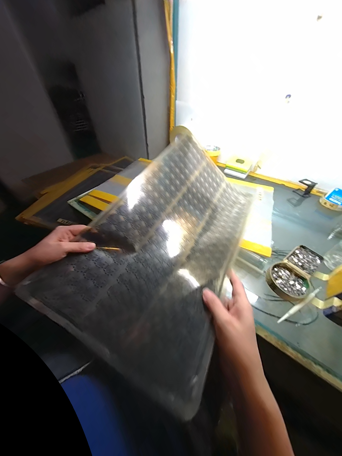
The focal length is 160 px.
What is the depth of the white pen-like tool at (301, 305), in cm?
31.8
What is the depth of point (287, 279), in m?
0.337
